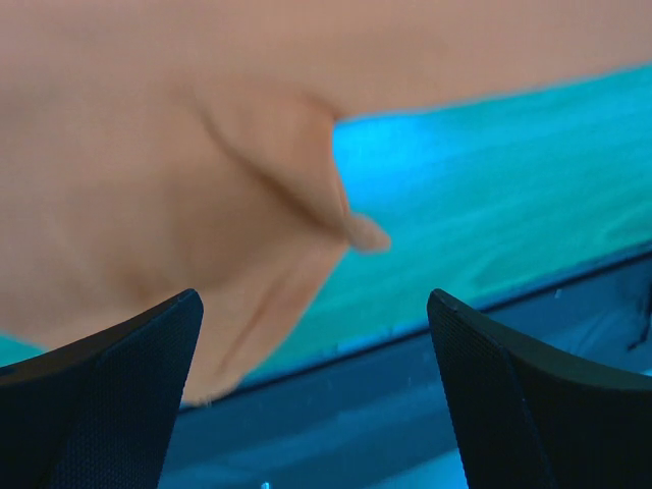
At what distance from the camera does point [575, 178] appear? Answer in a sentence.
The range from the camera to point [575, 178] is 232 mm.
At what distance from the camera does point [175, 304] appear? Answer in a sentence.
The range from the camera to point [175, 304] is 128 mm.
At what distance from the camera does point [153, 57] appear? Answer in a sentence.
The range from the camera to point [153, 57] is 142 mm.
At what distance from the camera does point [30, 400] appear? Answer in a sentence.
The range from the camera to point [30, 400] is 66 mm.
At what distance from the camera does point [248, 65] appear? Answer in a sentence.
The range from the camera to point [248, 65] is 153 mm.
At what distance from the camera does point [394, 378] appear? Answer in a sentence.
The range from the camera to point [394, 378] is 258 mm.
